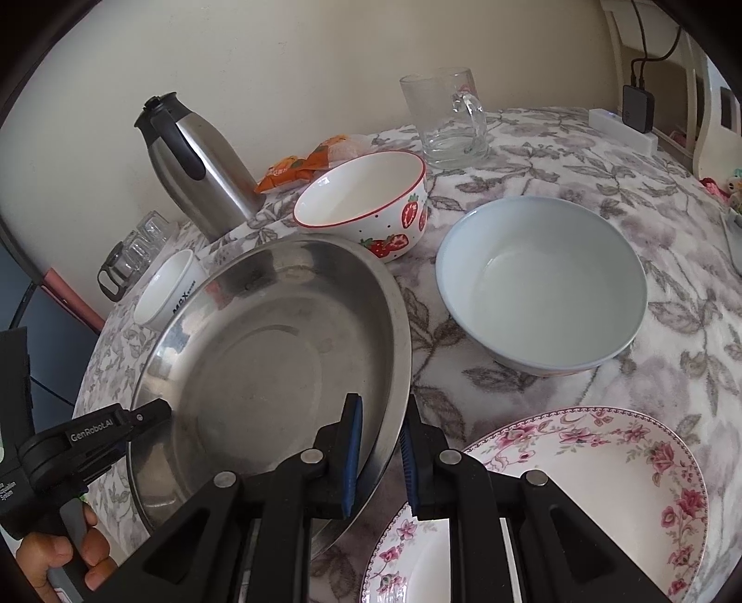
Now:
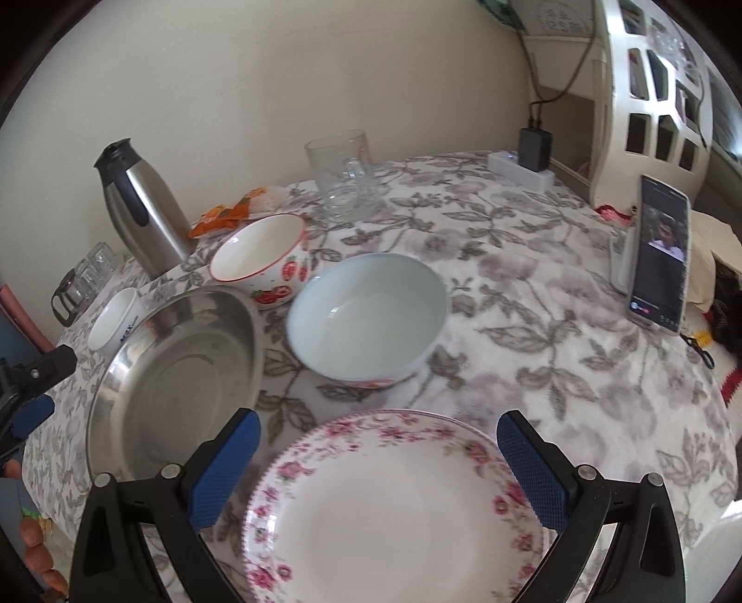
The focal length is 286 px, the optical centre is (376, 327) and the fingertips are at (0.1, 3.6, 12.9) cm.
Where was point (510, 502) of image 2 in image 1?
[678, 513]
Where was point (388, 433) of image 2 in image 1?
[571, 436]
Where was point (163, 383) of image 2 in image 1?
[232, 364]
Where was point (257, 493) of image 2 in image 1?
[389, 533]
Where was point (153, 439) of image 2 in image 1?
[220, 445]
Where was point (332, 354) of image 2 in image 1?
[490, 324]
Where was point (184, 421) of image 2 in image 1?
[265, 419]
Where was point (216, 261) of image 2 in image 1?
[302, 205]
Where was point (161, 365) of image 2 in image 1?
[228, 340]
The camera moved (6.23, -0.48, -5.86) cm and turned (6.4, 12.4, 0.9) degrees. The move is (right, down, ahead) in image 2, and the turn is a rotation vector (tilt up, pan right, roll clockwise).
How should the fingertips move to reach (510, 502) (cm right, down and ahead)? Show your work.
In image 1: (678, 513)
Lens distortion: too large to triangulate
Estimated depth ≈ 13.2 cm
Right of the camera ≈ 7.9 cm
Down from the camera ≈ 10.4 cm
From the fingertips = (right, down, depth) - fingertips = (7.9, 10.4, 13.2) - (0.1, 3.6, 12.9) = (7.8, 6.8, 0.3) cm
If I closed now, would that point be between the fingertips? no
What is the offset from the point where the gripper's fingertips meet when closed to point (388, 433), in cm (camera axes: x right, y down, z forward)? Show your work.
In image 1: (571, 436)
Lens distortion: too large to triangulate
Estimated depth ≈ 17.5 cm
Right of the camera ≈ 0.8 cm
Down from the camera ≈ 6.8 cm
From the fingertips = (right, down, depth) - fingertips = (0.8, 6.8, 17.5) - (0.1, 3.6, 12.9) = (0.7, 3.2, 4.6) cm
If I closed now, would that point be between the fingertips? no
